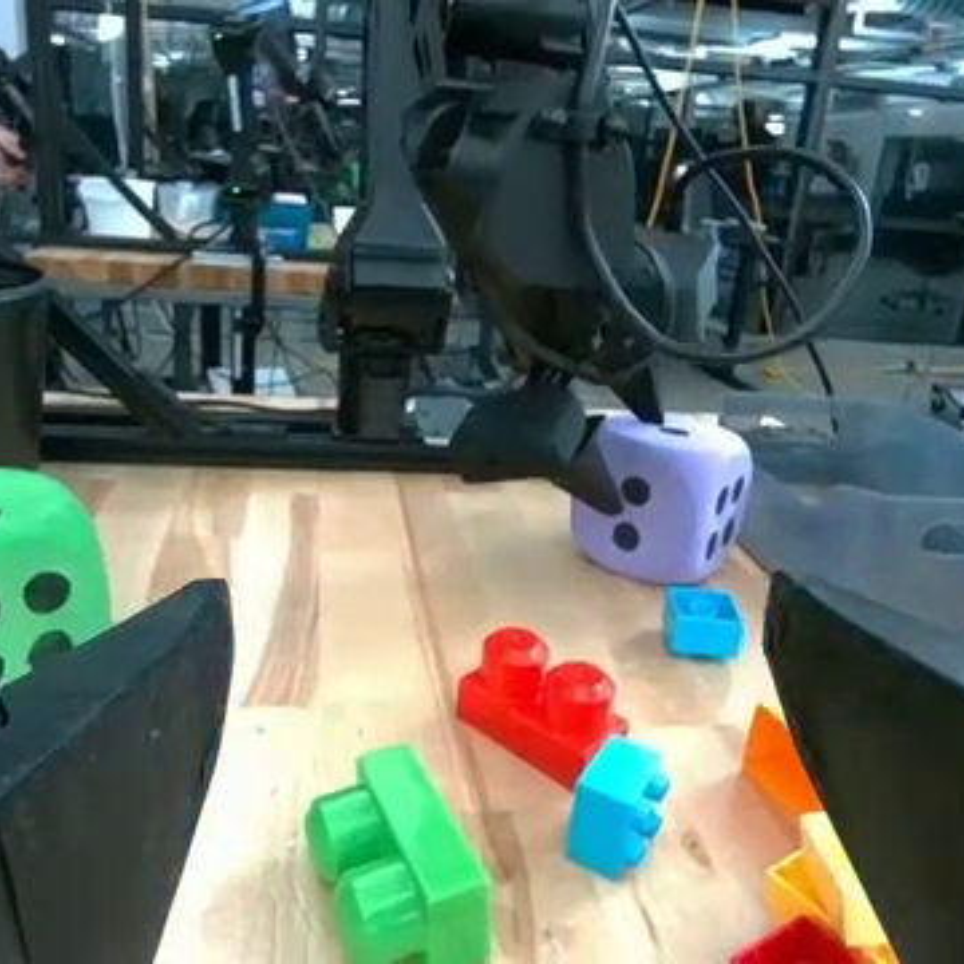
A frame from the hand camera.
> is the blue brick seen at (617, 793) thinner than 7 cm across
yep
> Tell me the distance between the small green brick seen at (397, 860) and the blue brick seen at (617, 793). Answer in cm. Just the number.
7.6
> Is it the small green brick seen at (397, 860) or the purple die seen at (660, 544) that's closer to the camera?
small green brick
